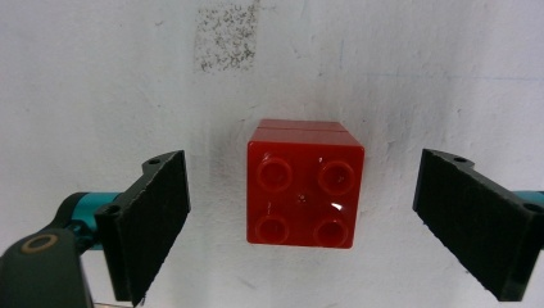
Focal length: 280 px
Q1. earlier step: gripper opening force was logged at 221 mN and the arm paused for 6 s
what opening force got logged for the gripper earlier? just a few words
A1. 221 mN

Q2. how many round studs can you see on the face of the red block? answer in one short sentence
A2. there are four round studs on it.

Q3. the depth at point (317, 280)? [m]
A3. 0.134

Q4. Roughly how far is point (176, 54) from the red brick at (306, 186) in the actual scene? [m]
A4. 0.074

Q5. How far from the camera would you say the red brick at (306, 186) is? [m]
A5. 0.077

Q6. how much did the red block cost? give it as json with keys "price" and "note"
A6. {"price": null, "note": "can't tell the price from the photo"}

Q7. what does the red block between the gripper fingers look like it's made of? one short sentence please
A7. it looks like it's made of shiny plastic.

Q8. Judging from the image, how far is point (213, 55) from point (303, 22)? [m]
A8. 0.036

